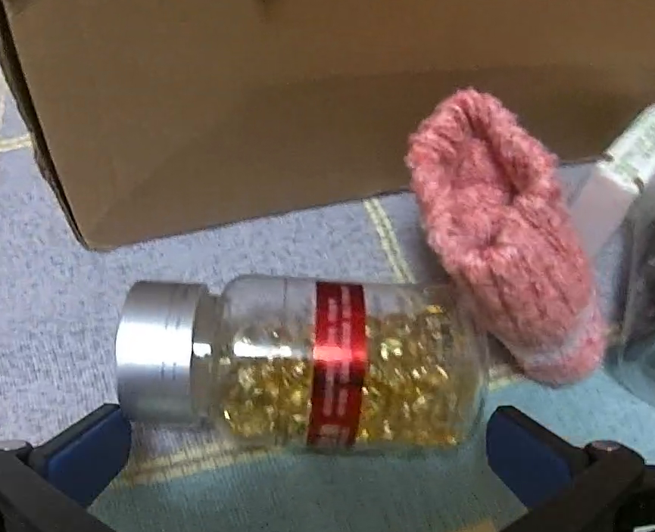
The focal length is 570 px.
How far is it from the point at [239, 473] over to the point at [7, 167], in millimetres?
Estimated: 163 mm.
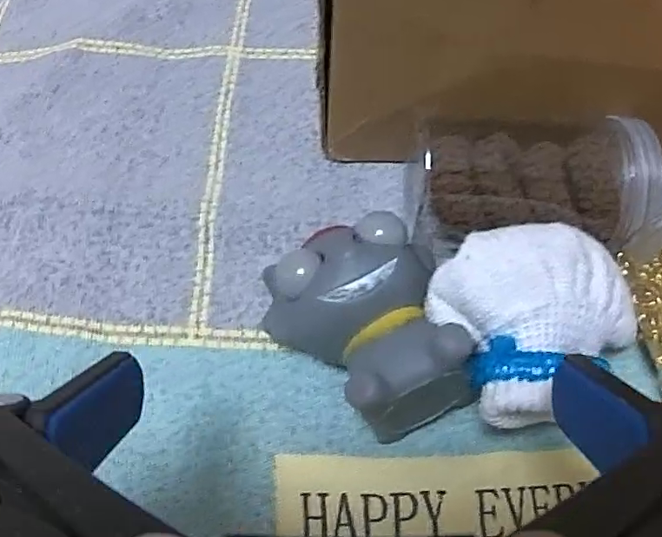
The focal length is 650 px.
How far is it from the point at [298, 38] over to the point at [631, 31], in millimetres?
Estimated: 172 mm.
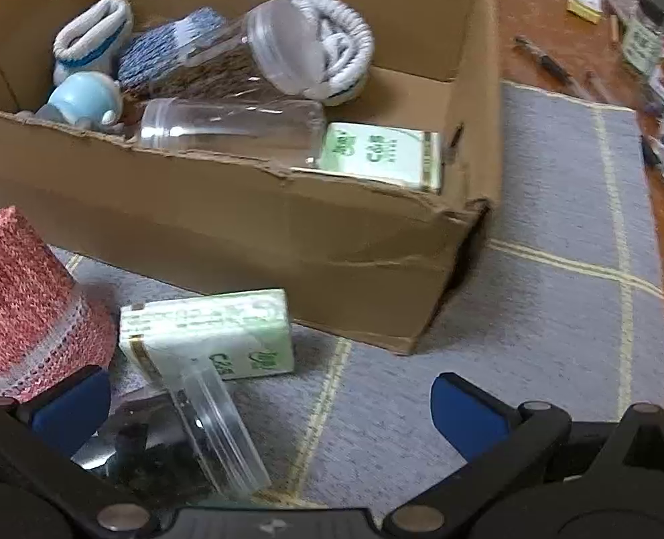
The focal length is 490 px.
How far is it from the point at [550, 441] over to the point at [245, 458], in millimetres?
Estimated: 107 mm.
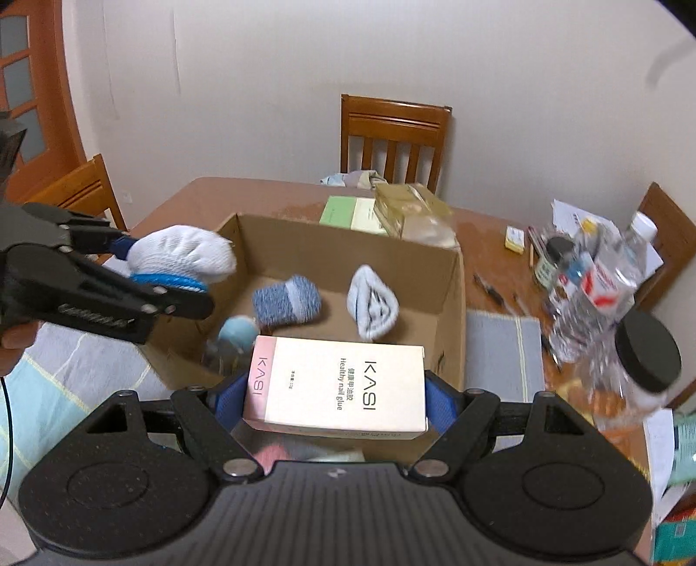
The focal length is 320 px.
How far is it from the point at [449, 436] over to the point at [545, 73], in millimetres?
Estimated: 1245 mm.
